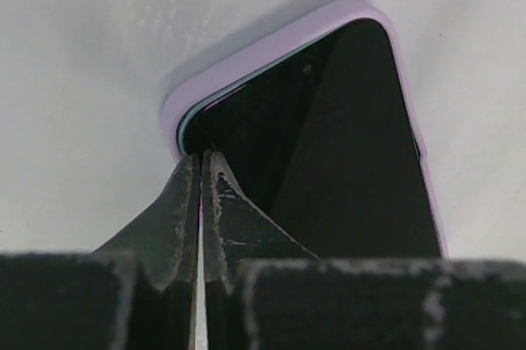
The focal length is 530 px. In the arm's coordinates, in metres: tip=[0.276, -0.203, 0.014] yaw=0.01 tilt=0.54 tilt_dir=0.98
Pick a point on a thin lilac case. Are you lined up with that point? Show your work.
Thin lilac case: pixel (304, 31)
Going straight down, the gripper lands at: (191, 152)
Gap right in the image ≈ 0.032 m
Gap up in the image ≈ 0.034 m
Image right, in the arm's axes = (cos(yaw), sin(yaw)) = (cos(0.01), sin(0.01)) = (1.000, 0.010)
Image up, in the arm's axes = (-sin(yaw), cos(yaw)) = (-0.010, 1.000)
Move = gap right * image right + gap up * image up = 0.032 * (1.000, 0.010) + 0.034 * (-0.010, 1.000) = (0.032, 0.034) m
New position = tip + move = (0.276, -0.203) + (0.032, 0.034) = (0.308, -0.169) m
Length of the move = sqrt(0.032^2 + 0.034^2) = 0.047 m
Lined up (within 0.02 m)? 0.047 >= 0.02, so no
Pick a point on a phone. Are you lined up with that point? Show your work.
Phone: pixel (304, 110)
Going straight down, the gripper lands at: (191, 152)
Gap right in the image ≈ 0.033 m
Gap up in the image ≈ 0.011 m
Image right, in the arm's axes = (cos(yaw), sin(yaw)) = (cos(0.01), sin(0.01)) = (1.000, 0.010)
Image up, in the arm's axes = (-sin(yaw), cos(yaw)) = (-0.010, 1.000)
Move = gap right * image right + gap up * image up = 0.033 * (1.000, 0.010) + 0.011 * (-0.010, 1.000) = (0.033, 0.011) m
New position = tip + move = (0.276, -0.203) + (0.033, 0.011) = (0.309, -0.192) m
Length of the move = sqrt(0.033^2 + 0.011^2) = 0.035 m
Lined up (within 0.02 m)? 0.035 >= 0.02, so no
